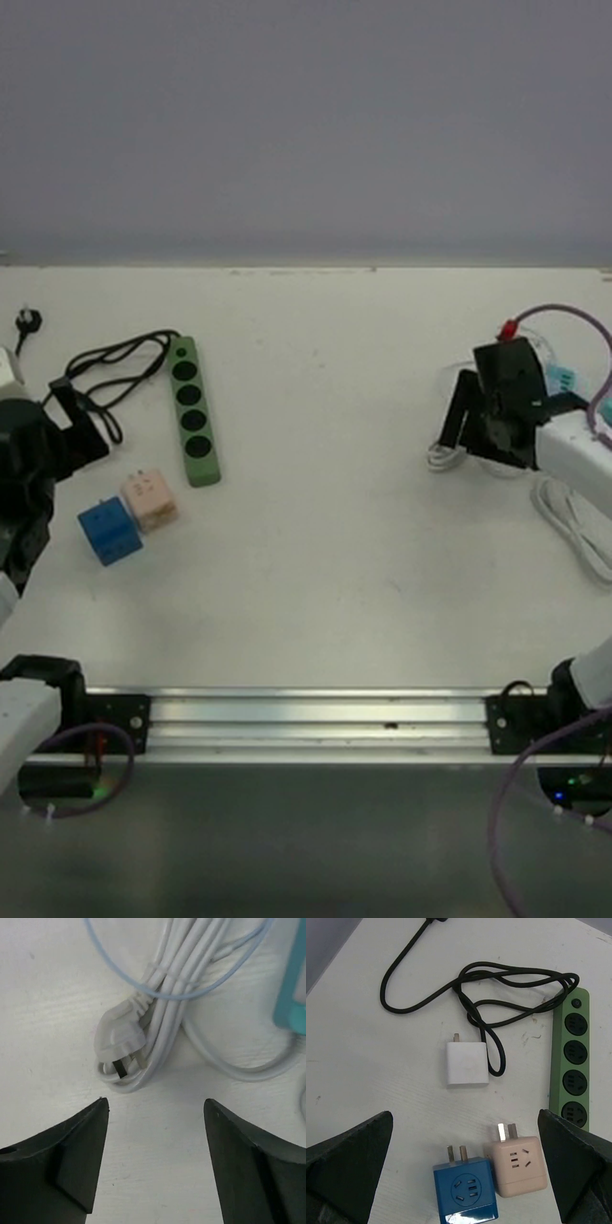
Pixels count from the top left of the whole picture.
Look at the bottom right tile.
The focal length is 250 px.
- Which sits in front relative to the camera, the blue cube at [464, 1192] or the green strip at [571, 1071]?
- the blue cube
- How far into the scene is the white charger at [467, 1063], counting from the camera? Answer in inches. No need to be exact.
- about 12 inches
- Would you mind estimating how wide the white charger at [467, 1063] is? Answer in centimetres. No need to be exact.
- about 5 centimetres
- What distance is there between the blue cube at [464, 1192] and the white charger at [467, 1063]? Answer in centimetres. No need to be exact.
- about 15 centimetres
